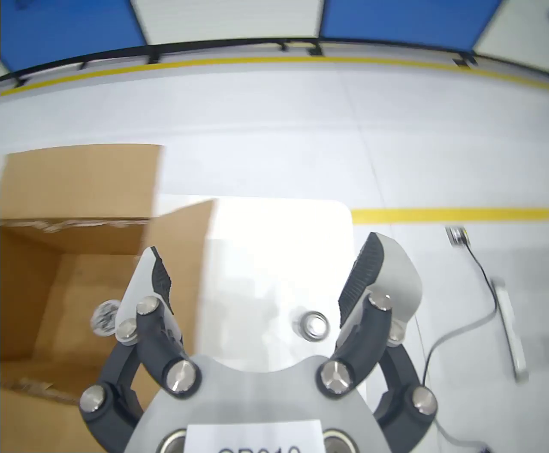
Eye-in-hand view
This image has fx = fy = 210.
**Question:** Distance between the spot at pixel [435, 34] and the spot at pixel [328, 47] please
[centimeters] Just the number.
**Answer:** 88

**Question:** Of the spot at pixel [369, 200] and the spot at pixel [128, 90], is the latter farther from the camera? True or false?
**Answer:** true

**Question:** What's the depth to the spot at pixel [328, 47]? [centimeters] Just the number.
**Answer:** 170

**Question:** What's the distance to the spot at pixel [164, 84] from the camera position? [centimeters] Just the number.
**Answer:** 163

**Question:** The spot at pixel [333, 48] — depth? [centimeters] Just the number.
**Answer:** 169

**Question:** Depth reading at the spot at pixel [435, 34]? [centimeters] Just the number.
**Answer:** 151

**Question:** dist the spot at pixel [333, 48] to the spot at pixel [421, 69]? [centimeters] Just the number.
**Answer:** 76

